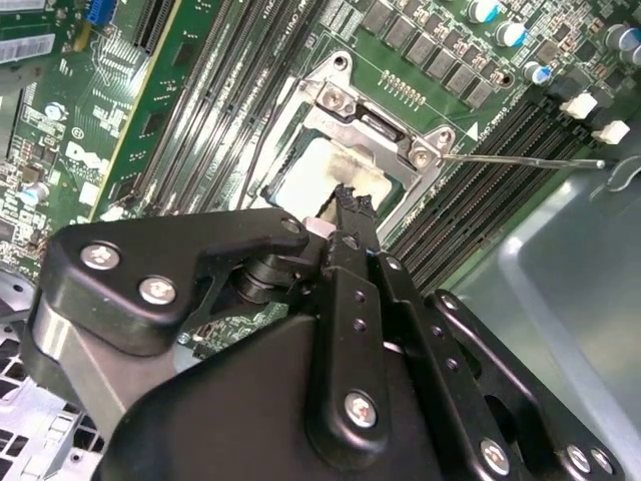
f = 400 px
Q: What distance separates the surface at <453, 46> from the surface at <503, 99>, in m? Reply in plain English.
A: The distance is about 0.032 m.
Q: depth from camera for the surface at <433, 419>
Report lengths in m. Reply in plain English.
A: The camera is 0.074 m from the surface at <433, 419>.
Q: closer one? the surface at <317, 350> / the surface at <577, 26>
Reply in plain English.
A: Going with the surface at <317, 350>.
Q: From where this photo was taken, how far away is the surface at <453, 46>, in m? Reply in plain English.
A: It's 0.155 m away.
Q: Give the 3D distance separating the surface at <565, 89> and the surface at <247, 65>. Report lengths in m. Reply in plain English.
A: approx 0.123 m
